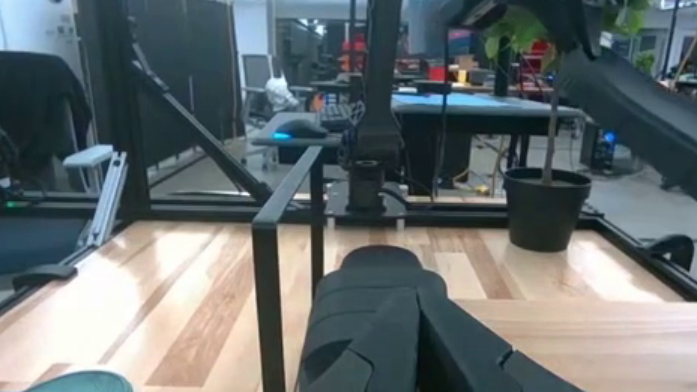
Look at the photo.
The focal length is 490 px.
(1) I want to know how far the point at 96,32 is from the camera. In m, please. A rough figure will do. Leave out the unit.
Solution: 0.69
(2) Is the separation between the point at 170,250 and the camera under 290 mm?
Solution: no
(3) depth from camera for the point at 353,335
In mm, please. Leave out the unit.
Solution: 284
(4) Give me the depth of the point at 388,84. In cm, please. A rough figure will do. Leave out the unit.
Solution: 70
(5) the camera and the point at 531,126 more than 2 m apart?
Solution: no
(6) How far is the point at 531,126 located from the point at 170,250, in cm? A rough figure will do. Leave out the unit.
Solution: 87
